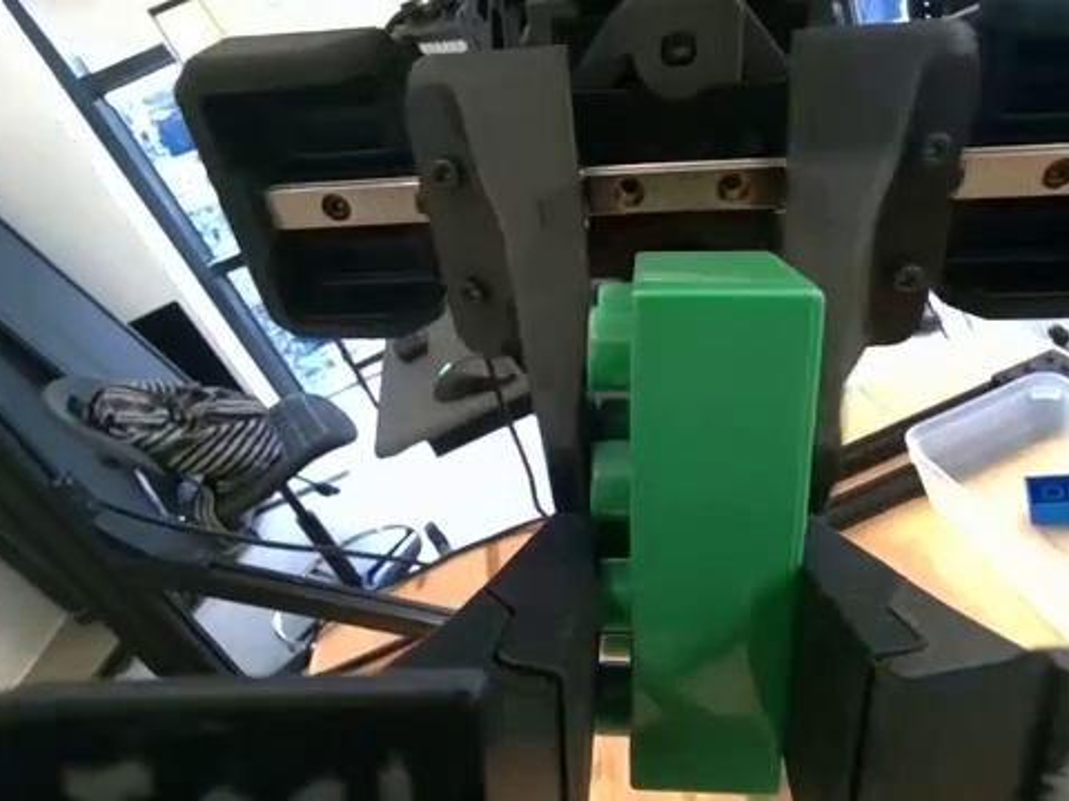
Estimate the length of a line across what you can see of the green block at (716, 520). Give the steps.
Actual span: about 1.9 cm
Endpoints: (631, 517), (805, 525)
Apparent span = sqrt((805 - 631)^2 + (525 - 517)^2) = 174 px
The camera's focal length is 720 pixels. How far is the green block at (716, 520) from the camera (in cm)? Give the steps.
Depth = focal length * actual span / apparent span = 720 * 1.9 / 174 = 7.9 cm
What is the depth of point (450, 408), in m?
0.894
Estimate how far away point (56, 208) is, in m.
2.661
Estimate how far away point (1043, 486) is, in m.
0.513
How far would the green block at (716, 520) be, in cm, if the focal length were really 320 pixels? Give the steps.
Depth = focal length * actual span / apparent span = 320 * 1.9 / 174 = 3.5 cm
